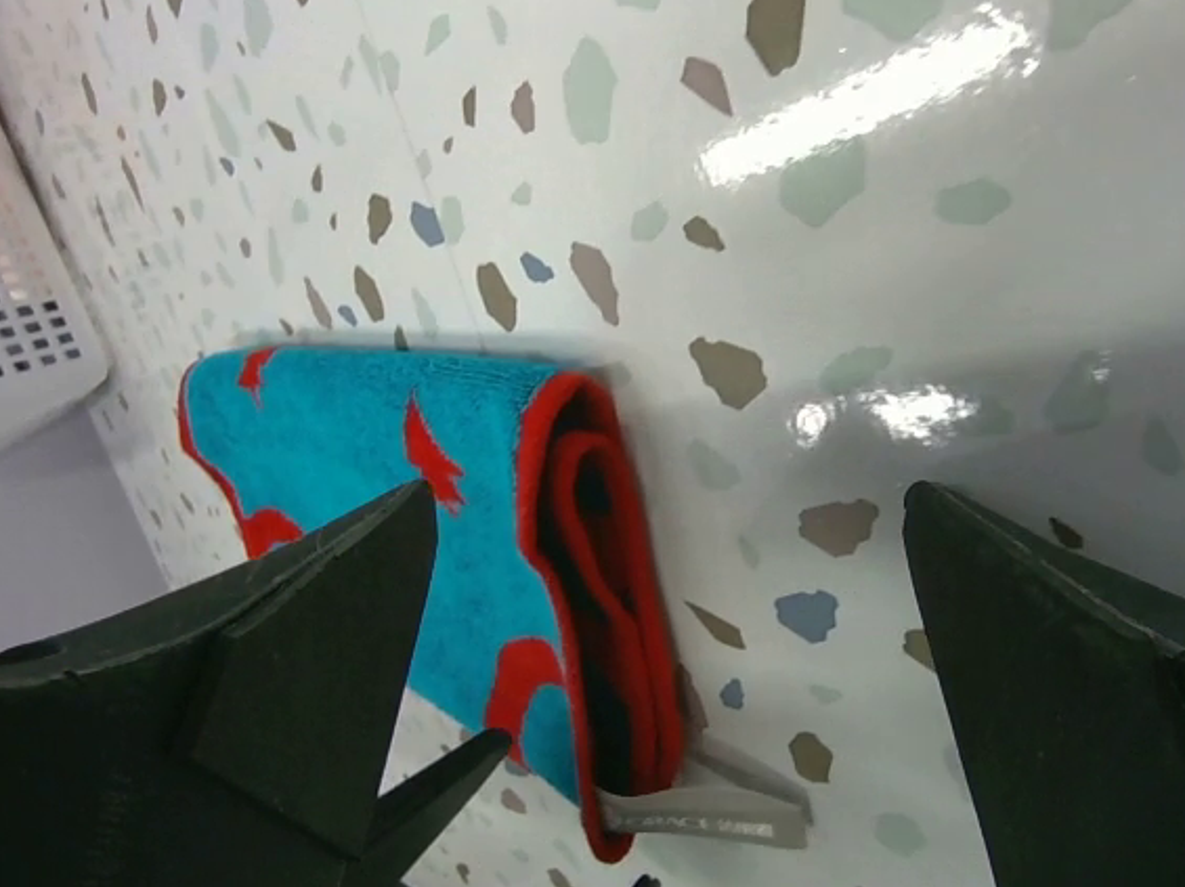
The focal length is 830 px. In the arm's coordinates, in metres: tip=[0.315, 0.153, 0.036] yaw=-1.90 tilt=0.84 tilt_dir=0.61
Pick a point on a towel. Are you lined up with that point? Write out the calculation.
Towel: at (544, 644)
Spot straight below the gripper: (774, 445)
Offset right in the picture ≈ -0.061 m
Offset up in the picture ≈ -0.075 m
Picture right, in the arm's axes = (cos(yaw), sin(yaw)) = (cos(-1.90), sin(-1.90)) = (-0.323, -0.946)
Picture up, in the arm's axes = (-sin(yaw), cos(yaw)) = (0.946, -0.323)
Move = offset right * picture right + offset up * picture up = -0.061 * (-0.323, -0.946) + (-0.075) * (0.946, -0.323) = (-0.051, 0.082) m
New position = tip + move = (0.315, 0.153) + (-0.051, 0.082) = (0.264, 0.235) m
Length of the move = sqrt((-0.051)^2 + 0.082^2) = 0.097 m
Lined up (within 0.02 m)? 0.097 >= 0.02, so no
